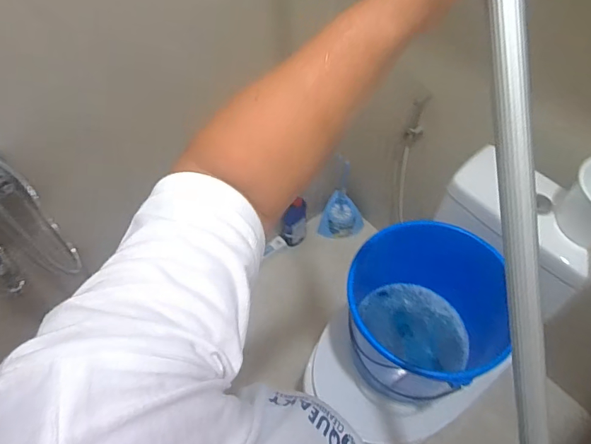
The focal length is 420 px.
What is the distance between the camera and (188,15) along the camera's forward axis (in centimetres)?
85.6

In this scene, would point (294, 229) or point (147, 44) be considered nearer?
point (147, 44)

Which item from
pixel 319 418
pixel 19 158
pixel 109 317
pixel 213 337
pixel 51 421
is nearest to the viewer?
pixel 51 421

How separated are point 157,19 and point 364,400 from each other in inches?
34.87

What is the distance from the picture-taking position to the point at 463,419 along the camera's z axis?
48.37 inches

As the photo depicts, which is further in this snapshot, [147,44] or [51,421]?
[147,44]

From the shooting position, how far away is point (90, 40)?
0.77 meters

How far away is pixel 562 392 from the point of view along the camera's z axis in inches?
47.51

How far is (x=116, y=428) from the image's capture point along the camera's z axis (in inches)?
6.87

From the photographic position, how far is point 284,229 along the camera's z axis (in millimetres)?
1575

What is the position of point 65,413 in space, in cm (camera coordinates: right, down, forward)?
(-9.3, 7.7, 17.1)

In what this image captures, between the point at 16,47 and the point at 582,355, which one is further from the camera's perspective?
the point at 582,355

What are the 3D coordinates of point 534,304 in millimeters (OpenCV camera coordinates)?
(188, 65, 334)

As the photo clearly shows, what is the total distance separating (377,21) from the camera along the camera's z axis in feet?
0.94

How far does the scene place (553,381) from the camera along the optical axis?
123.3 centimetres

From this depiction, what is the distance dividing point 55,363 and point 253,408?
0.415 feet

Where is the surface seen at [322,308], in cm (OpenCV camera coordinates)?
(9.9, 32.2, 157.6)

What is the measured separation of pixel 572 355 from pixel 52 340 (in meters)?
1.36

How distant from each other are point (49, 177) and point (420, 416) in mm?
893

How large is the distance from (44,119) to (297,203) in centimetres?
87.6

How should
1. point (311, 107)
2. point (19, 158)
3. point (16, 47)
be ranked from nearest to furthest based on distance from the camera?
point (311, 107), point (16, 47), point (19, 158)

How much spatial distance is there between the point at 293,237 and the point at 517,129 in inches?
53.16

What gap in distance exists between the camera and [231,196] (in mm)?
294
